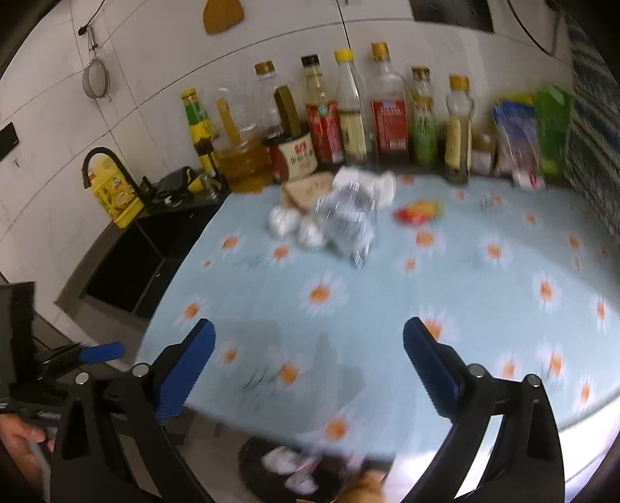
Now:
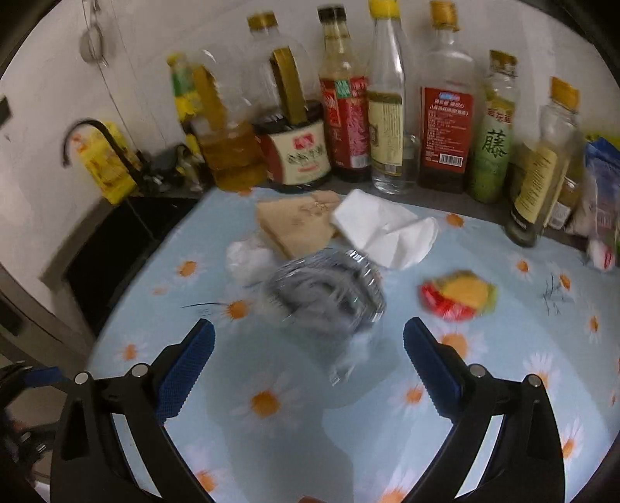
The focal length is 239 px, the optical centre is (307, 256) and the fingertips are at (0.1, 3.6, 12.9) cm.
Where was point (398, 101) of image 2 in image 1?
[358, 113]
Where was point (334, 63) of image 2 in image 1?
[314, 93]
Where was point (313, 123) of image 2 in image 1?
[305, 134]
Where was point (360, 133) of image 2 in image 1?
[336, 137]
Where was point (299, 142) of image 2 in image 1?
[298, 148]
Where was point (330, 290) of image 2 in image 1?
[348, 196]
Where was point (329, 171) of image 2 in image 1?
[317, 168]
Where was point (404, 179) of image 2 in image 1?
[369, 163]
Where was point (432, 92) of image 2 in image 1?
[378, 104]
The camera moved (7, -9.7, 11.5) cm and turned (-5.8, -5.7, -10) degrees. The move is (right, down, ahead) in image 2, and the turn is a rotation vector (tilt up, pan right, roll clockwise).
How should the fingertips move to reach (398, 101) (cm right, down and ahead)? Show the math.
Same point in image 1: (358, 113)
Lens distortion: too large to triangulate
Depth by eye ≈ 18.8 cm
Right of the camera ≈ 9.1 cm
Down from the camera ≈ -15.5 cm
From the fingertips = (right, down, depth) − fingertips = (9.1, -15.5, 18.8) − (0.1, 3.6, 12.9) = (9.0, -19.1, 5.9) cm
Between the fingers? no
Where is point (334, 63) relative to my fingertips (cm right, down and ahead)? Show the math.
Same point in image 1: (314, 93)
Lens distortion: too large to triangulate
Depth by eye ≈ 20.4 cm
Right of the camera ≈ 3.1 cm
Down from the camera ≈ -22.1 cm
From the fingertips = (right, down, depth) − fingertips = (3.1, -22.1, 20.4) − (0.1, 3.6, 12.9) = (3.0, -25.7, 7.5) cm
Between the fingers? no
